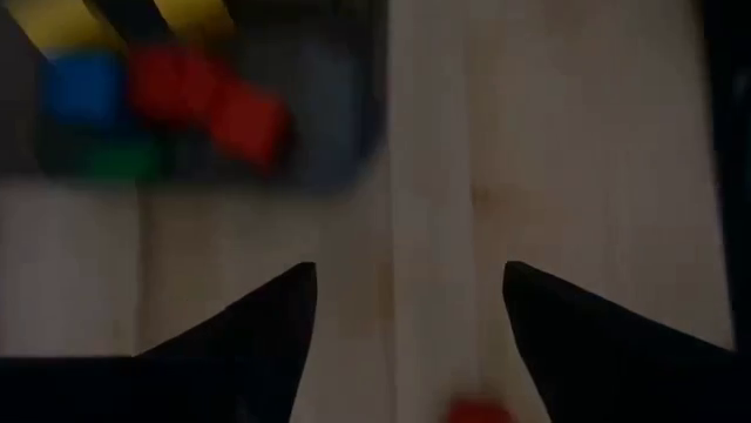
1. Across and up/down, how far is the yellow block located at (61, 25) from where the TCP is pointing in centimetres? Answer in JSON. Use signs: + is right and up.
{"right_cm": -15.9, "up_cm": 7.9}
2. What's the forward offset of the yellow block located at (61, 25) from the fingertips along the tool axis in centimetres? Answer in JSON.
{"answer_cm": 9.9}
